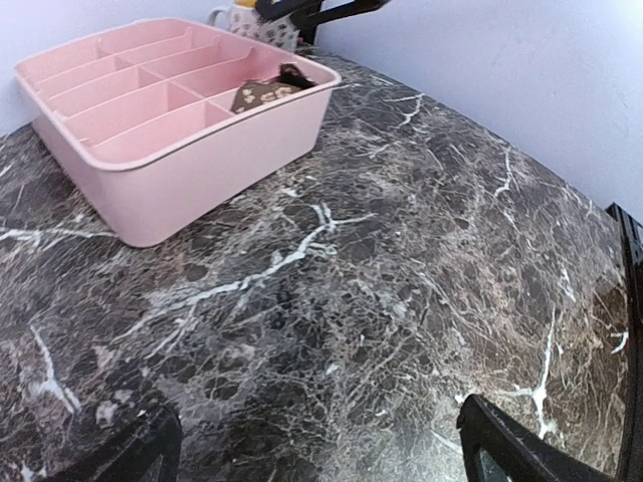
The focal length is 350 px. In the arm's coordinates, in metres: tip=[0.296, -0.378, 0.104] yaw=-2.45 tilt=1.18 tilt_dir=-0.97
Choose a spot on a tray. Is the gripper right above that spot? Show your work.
Tray: pixel (133, 99)
Spot straight below the gripper: (285, 460)
Gap right in the image ~ -0.154 m
Gap up in the image ~ 0.242 m
Image right, in the arm's axes = (cos(yaw), sin(yaw)) = (cos(-2.45), sin(-2.45)) = (-0.770, -0.638)
Image up, in the arm's axes = (-sin(yaw), cos(yaw)) = (0.638, -0.770)
Move = gap right * image right + gap up * image up = -0.154 * (-0.770, -0.638) + 0.242 * (0.638, -0.770) = (0.273, -0.088) m
Goal = tip + move = (0.296, -0.378) + (0.273, -0.088) = (0.569, -0.466) m
Distance to move = sqrt(0.273**2 + (-0.088)**2) = 0.287 m
Lined up (within 0.02 m)? 0.287 >= 0.02, so no
